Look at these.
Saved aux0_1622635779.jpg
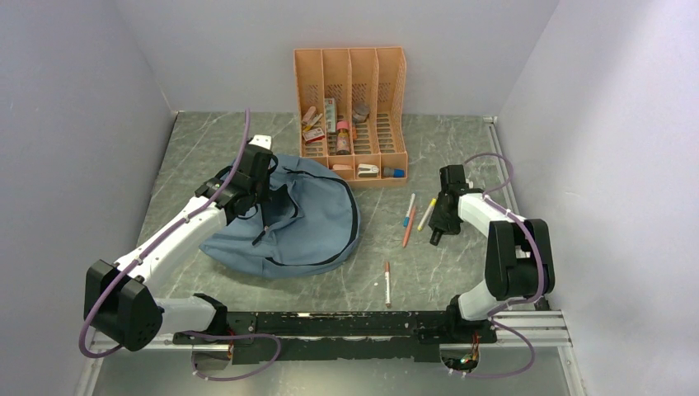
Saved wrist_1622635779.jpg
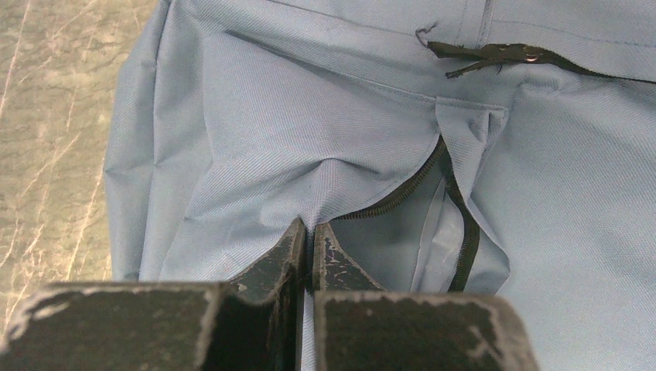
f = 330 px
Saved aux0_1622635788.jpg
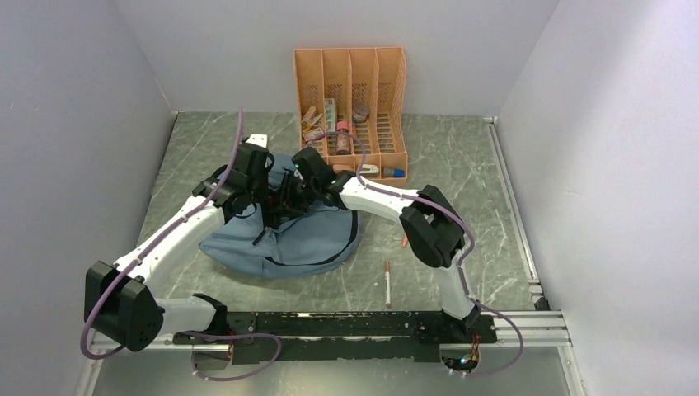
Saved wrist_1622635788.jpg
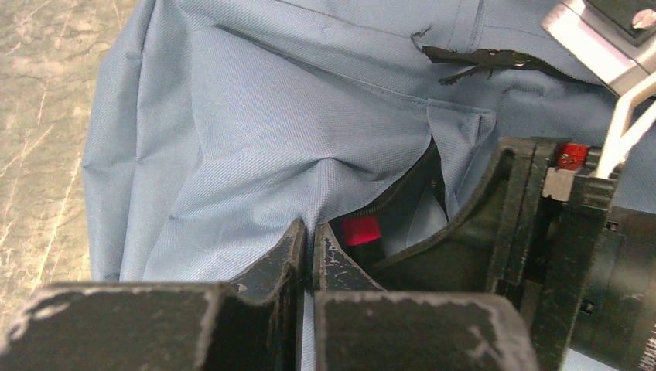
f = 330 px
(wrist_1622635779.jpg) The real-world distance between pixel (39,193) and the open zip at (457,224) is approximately 39.7cm.
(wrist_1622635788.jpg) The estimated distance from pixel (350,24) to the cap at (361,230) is 11.0cm.
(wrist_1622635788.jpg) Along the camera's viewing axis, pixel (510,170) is 11.4cm out.
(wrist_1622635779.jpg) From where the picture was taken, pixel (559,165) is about 19.2cm away.
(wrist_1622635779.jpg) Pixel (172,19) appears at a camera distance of 19.6cm.
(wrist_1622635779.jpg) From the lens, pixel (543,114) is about 18.0cm away.
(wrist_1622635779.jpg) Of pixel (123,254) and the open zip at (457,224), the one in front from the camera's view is the open zip at (457,224).
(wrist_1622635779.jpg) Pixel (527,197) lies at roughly 20.8cm from the camera.
